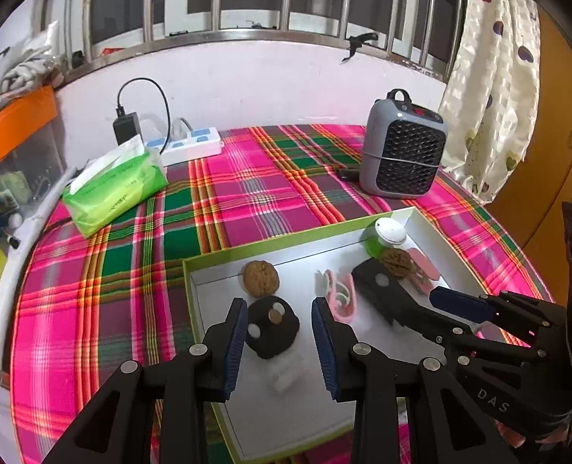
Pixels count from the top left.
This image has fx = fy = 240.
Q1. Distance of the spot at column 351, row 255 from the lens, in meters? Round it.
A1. 0.22

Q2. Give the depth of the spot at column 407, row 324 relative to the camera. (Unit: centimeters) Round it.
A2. 15

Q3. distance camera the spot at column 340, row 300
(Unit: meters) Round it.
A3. 0.17

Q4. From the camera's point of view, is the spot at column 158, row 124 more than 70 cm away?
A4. No.

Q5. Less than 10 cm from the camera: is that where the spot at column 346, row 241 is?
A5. No.

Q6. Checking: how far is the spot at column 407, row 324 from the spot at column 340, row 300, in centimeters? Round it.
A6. 6

